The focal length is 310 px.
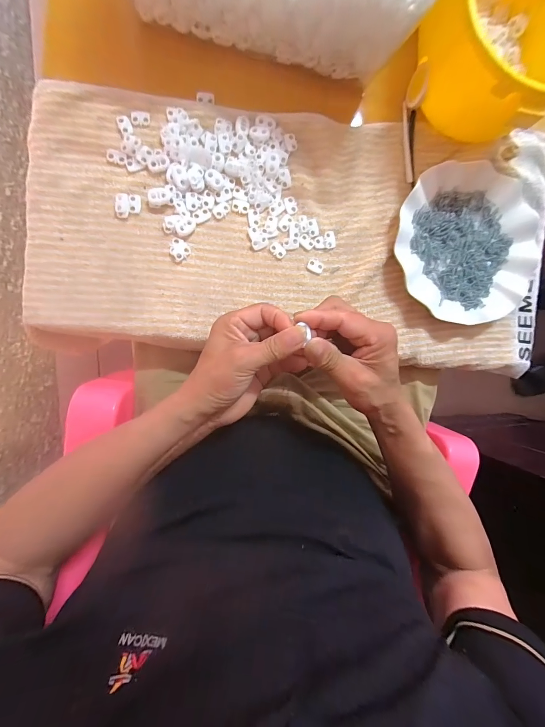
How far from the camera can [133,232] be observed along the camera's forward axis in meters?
0.324

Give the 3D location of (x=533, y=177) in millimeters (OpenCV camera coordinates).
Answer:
(331, -236, 395)

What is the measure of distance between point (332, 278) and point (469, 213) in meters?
0.185

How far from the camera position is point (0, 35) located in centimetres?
73.8

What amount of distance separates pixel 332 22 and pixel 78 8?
24.9 centimetres

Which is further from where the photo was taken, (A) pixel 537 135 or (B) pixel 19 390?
(B) pixel 19 390

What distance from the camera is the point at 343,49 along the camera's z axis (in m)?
0.307

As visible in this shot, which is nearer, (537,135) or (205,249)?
(205,249)

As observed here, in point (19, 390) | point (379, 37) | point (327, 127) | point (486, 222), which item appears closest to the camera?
point (379, 37)

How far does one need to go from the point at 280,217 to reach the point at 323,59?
6.25 inches

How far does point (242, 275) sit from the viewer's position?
1.132ft

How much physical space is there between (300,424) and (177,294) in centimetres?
22.3

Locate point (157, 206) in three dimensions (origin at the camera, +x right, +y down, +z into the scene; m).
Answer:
(-0.120, -0.164, 0.325)

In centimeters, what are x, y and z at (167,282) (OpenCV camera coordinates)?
(-11.2, -8.7, 33.1)

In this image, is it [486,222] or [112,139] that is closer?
[112,139]

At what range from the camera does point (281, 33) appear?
0.970ft

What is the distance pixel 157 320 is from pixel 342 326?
0.193 metres

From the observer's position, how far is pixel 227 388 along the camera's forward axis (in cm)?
25.6

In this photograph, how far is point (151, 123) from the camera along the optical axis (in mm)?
321

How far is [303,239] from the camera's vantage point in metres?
0.351

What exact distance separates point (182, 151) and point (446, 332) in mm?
360

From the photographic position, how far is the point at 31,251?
30.9 centimetres

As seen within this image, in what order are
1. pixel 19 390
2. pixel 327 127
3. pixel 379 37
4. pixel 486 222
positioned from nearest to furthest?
1. pixel 379 37
2. pixel 327 127
3. pixel 486 222
4. pixel 19 390
